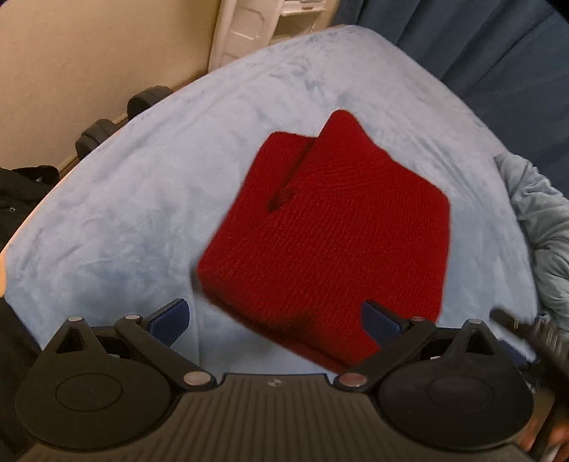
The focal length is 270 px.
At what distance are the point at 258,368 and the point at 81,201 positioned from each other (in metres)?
0.262

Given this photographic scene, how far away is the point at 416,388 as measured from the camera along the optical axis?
2.01 inches

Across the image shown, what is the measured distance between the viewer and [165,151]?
0.297 metres

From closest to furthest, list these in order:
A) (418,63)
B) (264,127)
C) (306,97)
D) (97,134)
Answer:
(264,127)
(306,97)
(97,134)
(418,63)

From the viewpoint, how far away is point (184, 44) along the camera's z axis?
74.3cm

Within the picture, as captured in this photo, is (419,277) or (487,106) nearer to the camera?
(419,277)

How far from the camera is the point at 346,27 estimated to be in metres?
0.812

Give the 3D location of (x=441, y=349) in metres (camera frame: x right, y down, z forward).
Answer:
(0.063, 0.044, 0.080)

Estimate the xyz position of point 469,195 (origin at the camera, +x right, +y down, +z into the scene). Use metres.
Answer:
(0.459, -0.097, 0.505)

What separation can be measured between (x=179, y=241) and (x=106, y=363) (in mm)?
204

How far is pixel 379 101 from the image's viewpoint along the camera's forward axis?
547mm

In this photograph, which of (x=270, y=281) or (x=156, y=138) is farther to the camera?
(x=156, y=138)

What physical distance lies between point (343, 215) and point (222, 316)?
14.9cm

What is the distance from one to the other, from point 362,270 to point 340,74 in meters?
0.540

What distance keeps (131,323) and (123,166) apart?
257 millimetres

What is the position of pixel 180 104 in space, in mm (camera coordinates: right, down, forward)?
(-148, -201, 344)

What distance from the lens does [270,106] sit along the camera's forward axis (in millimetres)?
393

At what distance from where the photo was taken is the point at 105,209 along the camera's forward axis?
24.1 centimetres

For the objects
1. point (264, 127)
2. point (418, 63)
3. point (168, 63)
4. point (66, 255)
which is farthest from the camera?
point (418, 63)

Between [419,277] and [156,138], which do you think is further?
[156,138]

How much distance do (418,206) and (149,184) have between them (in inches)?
12.61

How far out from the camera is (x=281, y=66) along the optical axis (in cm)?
46.4

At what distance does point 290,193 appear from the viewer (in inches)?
9.63
